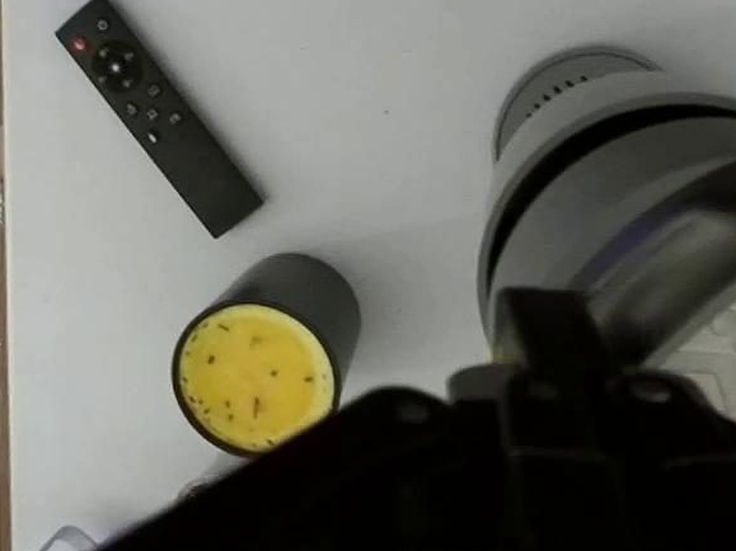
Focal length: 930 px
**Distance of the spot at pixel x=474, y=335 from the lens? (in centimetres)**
Close to 56.6 cm.

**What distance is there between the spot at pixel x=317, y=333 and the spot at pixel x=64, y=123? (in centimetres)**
Somewhere around 21.9 cm.

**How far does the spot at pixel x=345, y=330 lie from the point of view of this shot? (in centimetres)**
52.5 cm from the camera.

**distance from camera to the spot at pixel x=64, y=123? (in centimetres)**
Its depth is about 56.5 cm.

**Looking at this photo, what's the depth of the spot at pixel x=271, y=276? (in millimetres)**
Around 524 mm.

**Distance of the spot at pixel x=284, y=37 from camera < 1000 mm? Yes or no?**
yes

